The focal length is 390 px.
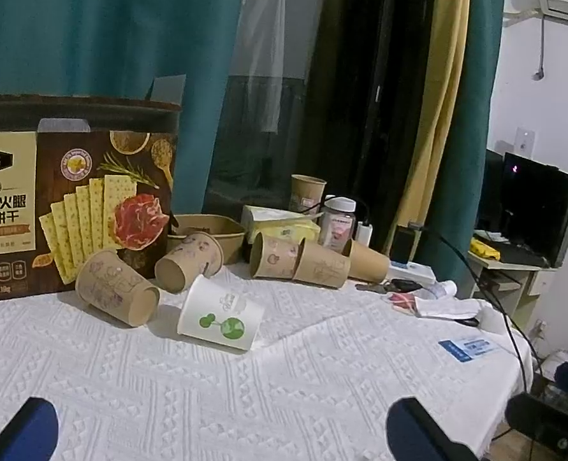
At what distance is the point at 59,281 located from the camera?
45.4 centimetres

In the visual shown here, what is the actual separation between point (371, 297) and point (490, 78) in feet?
3.157

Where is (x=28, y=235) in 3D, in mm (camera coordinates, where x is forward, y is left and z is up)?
(409, 312, 3)

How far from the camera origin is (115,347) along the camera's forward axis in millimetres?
377

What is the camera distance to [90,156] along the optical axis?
442mm

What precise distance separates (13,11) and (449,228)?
1.248 m

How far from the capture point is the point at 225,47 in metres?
0.598

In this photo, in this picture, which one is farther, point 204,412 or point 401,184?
point 401,184

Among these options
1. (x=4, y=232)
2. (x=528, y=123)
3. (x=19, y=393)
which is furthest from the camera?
(x=528, y=123)

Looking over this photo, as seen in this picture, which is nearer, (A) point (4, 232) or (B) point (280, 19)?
(A) point (4, 232)

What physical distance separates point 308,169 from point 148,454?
50.96 inches

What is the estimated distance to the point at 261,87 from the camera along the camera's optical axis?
156.4 centimetres

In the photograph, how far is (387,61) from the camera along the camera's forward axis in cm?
124.9

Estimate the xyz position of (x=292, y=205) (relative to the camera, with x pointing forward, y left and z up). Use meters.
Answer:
(0.829, -0.019, 0.052)

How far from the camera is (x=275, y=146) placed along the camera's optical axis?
1.532m

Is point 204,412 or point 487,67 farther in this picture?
point 487,67

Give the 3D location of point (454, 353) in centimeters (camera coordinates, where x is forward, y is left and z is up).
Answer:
(51.4, -25.6, -16.7)

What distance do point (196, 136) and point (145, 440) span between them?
501 millimetres

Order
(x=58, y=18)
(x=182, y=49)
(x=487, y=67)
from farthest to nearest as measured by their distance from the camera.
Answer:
(x=487, y=67) > (x=182, y=49) > (x=58, y=18)

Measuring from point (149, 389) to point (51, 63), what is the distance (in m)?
0.477

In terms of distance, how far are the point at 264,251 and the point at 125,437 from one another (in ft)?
1.249

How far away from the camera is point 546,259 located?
5.169 ft

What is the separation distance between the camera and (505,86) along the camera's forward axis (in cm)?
193.6
